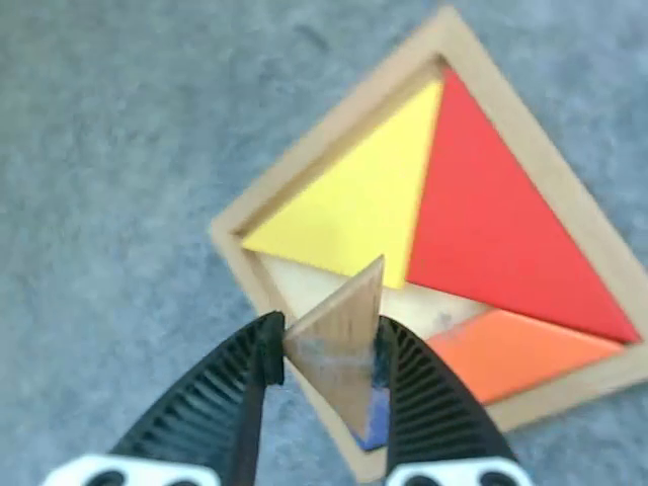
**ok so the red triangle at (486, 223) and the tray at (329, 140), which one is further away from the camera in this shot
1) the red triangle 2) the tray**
2) the tray

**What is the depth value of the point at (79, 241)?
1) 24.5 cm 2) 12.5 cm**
1) 24.5 cm

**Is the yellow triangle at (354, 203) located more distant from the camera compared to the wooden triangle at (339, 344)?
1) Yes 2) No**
1) Yes

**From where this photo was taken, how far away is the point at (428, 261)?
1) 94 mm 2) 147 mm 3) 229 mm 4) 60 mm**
2) 147 mm

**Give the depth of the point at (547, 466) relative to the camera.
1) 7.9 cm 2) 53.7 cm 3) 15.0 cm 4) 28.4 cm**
3) 15.0 cm

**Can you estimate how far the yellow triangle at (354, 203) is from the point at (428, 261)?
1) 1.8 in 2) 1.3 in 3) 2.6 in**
2) 1.3 in

